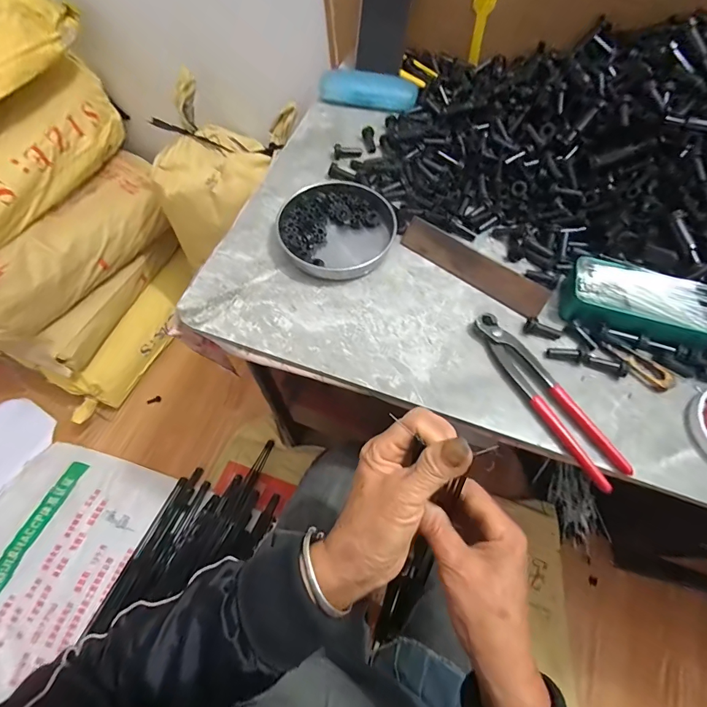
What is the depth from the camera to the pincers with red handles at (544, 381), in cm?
38.7
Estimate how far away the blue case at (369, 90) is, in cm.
59.8
